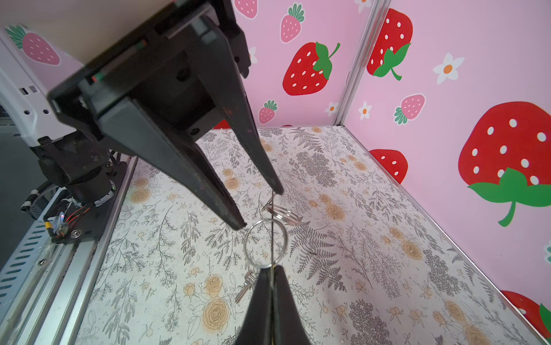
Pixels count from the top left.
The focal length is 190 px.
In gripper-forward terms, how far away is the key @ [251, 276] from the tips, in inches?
About 6.5 inches along the axis.
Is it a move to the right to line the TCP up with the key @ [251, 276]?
No.
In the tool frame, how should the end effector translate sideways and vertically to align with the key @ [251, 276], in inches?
You'd move 1.4 inches left and 9.0 inches down.
